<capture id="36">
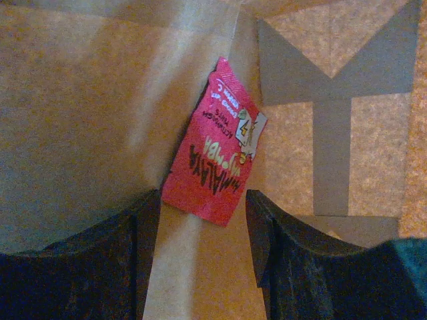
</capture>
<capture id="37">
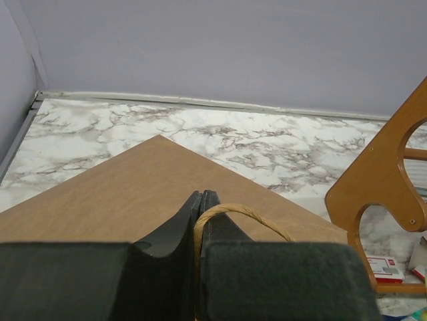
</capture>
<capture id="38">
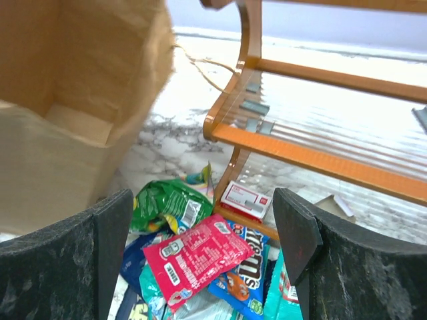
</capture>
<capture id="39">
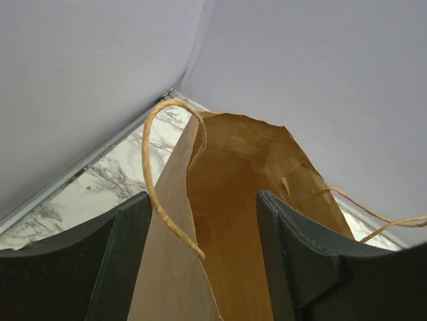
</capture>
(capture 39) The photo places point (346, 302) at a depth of 56 mm.
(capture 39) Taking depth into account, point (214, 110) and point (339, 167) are 413 mm apart.
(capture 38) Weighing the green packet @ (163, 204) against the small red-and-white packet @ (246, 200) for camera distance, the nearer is the green packet.
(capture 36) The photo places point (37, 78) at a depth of 96 mm.
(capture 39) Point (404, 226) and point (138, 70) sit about 862 mm from each other.
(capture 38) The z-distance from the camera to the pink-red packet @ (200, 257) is 289 mm.
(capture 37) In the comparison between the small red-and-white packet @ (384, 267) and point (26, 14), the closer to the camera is the small red-and-white packet @ (384, 267).
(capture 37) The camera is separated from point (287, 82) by 672 mm.
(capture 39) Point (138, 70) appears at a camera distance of 536 mm.
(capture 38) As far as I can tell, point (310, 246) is 95 mm from the camera.
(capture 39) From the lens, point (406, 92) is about 590 mm away.
